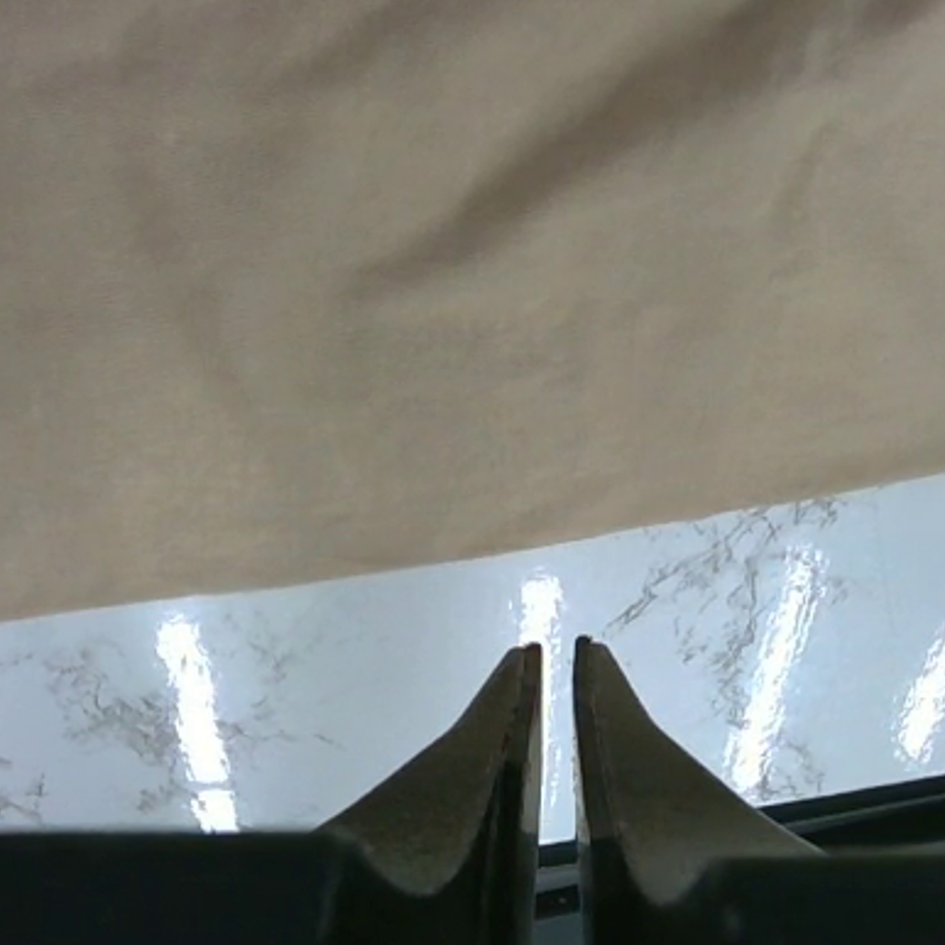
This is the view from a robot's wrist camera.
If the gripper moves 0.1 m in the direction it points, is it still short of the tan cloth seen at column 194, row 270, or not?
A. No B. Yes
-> A
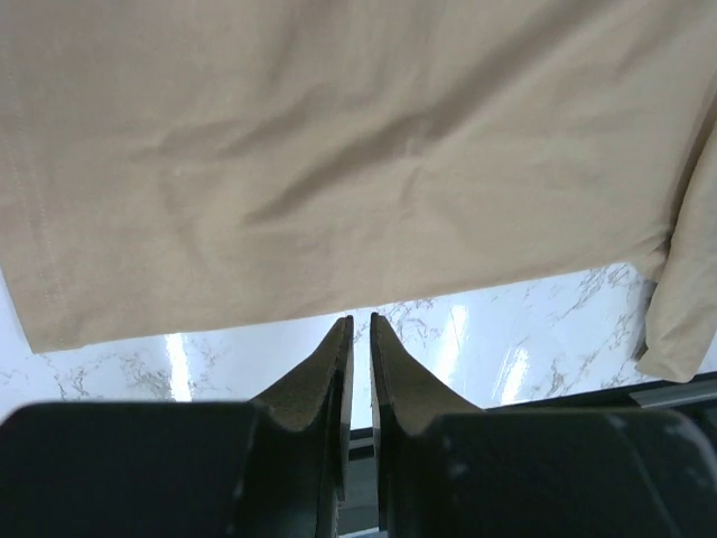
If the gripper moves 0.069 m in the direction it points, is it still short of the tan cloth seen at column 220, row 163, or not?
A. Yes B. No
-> A
